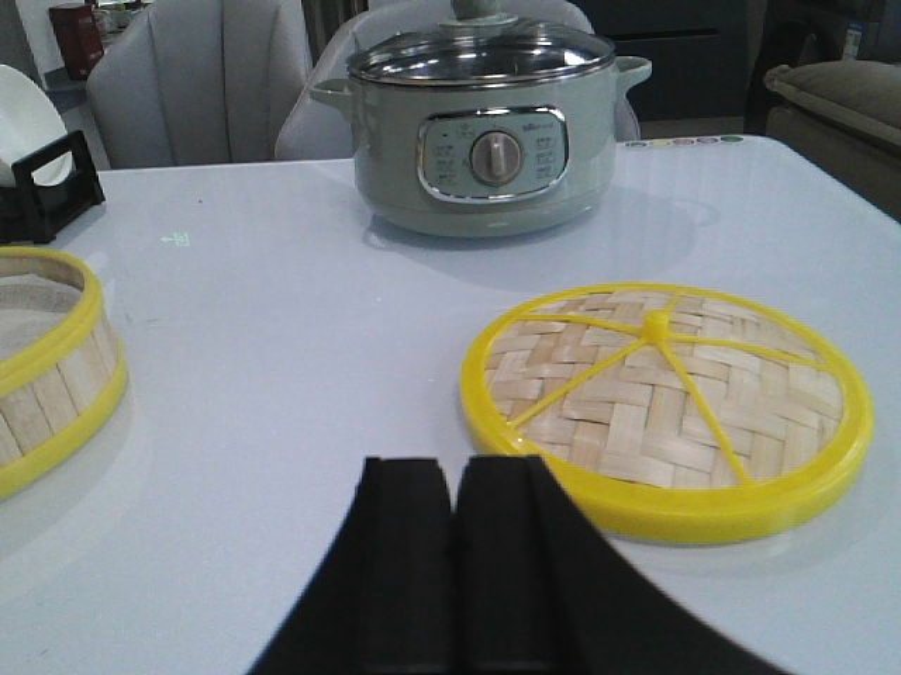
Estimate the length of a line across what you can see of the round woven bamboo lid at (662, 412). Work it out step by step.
Real size ≈ 20.5 cm
Endpoints: (462, 390), (870, 435)
Size in the image = sqrt((870 - 462)^2 + (435 - 390)^2) = 410 px
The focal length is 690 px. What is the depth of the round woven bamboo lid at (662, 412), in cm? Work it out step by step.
Depth = focal length * real size / size in the image = 690 * 20.5 / 410 = 34.5 cm
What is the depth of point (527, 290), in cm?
53.7
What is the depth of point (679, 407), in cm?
34.6
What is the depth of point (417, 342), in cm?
47.9
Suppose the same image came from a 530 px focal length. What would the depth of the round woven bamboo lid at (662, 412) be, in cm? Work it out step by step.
Depth = focal length * real size / size in the image = 530 * 20.5 / 410 = 26.5 cm
